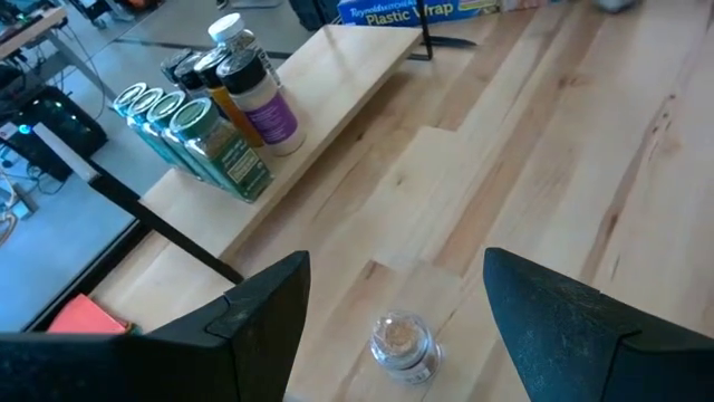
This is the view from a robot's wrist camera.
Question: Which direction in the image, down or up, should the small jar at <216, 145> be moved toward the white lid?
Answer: up

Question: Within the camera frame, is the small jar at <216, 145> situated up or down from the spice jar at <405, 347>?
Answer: up

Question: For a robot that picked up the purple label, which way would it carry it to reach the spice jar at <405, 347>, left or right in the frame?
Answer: right

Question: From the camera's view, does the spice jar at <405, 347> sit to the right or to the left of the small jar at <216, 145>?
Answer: right

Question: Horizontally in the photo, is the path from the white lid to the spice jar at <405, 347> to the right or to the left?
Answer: right

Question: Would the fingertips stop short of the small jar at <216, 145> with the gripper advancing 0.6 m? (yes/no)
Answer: no

